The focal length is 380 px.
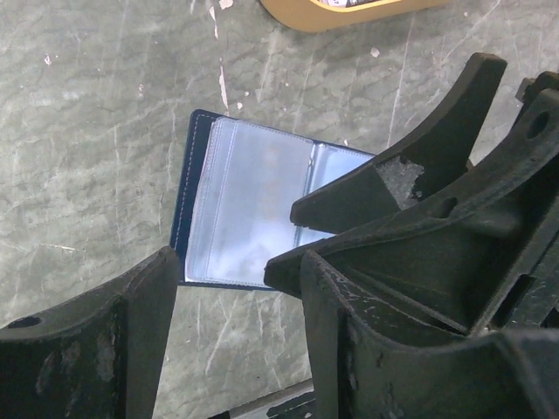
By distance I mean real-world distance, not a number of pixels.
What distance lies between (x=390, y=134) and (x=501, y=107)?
124 mm

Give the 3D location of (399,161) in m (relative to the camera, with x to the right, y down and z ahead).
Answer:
(0.057, -0.023, 0.186)

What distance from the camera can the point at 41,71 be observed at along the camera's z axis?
0.183 m

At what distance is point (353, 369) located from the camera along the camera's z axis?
0.241 feet

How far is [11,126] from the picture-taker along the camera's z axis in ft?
0.589

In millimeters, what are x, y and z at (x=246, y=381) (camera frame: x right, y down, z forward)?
(-22, 115, 250)

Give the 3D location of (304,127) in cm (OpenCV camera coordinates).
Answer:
(1.6, -5.5, 25.3)

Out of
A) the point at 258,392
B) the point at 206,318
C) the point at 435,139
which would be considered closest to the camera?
the point at 435,139

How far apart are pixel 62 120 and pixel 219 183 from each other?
89 millimetres

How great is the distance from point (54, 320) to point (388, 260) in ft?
0.359

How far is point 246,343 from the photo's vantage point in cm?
24.7

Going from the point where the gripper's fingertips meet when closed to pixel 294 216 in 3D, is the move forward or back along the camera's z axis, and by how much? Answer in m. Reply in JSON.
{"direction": "forward", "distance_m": 0.061}

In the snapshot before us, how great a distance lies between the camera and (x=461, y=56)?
1.020 feet

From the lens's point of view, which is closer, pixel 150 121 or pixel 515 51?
pixel 150 121

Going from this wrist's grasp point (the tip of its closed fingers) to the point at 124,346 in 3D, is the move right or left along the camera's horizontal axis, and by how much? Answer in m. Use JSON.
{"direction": "left", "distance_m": 0.020}

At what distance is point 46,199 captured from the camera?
189mm

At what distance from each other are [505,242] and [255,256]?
0.139 metres

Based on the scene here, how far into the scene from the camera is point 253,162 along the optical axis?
0.739ft

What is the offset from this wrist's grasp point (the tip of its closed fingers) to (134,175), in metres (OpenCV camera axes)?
(-0.065, -0.038, 0.059)

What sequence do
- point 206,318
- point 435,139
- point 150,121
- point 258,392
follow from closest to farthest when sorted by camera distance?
1. point 435,139
2. point 150,121
3. point 206,318
4. point 258,392

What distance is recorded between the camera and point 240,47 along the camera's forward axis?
0.229 metres

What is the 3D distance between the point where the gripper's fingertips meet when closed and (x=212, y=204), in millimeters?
75

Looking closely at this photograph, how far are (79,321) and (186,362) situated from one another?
6.84 inches

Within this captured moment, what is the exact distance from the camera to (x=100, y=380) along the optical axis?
72 mm

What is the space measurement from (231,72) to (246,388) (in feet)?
0.671

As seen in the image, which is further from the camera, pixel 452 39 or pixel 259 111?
pixel 452 39

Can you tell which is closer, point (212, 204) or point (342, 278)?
point (342, 278)
